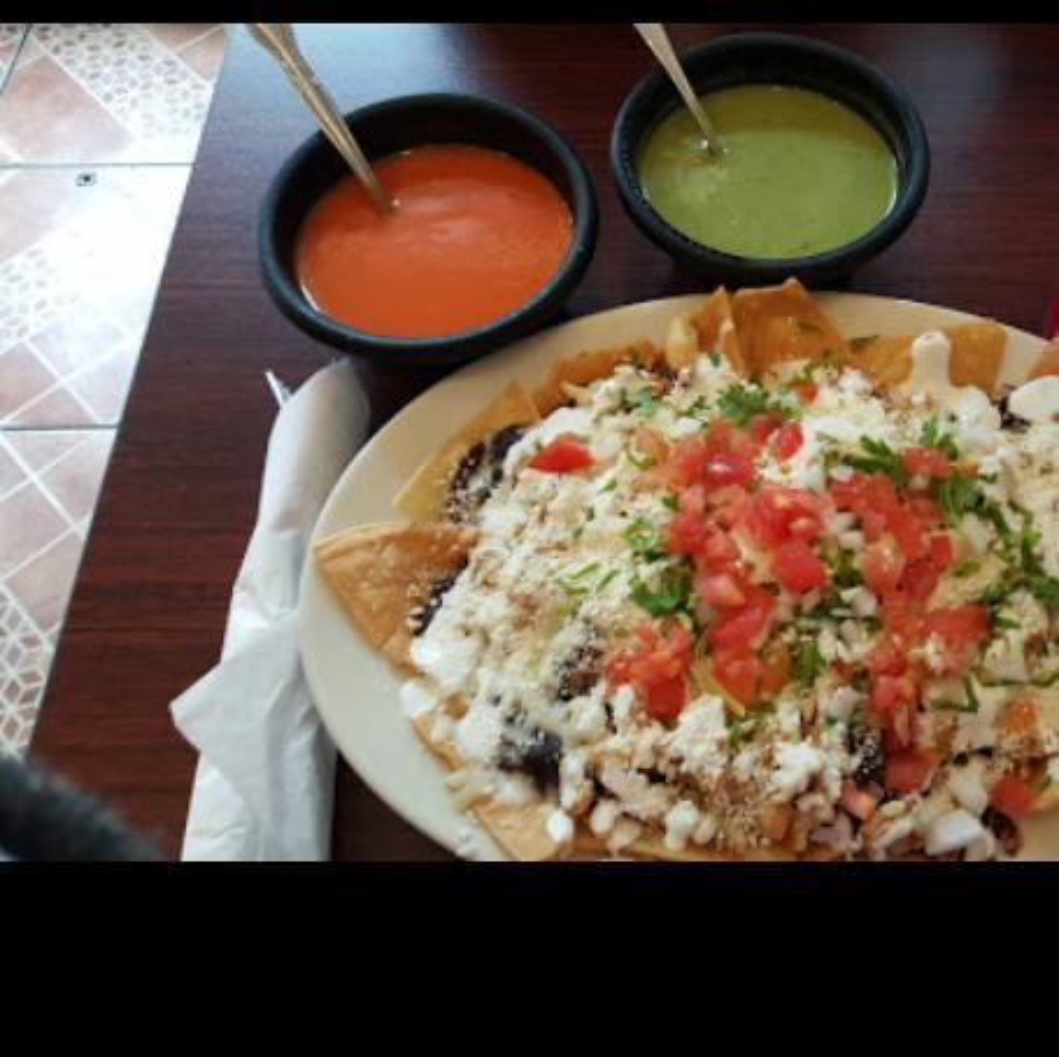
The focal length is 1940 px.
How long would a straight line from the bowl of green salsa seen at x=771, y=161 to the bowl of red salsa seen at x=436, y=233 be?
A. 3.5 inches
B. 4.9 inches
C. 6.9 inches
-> B
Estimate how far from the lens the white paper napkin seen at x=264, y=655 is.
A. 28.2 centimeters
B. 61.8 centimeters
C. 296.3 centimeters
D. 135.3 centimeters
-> B
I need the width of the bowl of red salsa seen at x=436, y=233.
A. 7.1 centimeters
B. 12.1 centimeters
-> B
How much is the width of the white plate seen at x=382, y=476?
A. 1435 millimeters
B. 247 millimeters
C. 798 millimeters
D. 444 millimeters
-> B
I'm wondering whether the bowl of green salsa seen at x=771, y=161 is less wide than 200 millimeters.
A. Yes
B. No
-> A
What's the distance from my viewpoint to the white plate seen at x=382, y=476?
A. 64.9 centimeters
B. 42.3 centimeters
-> A
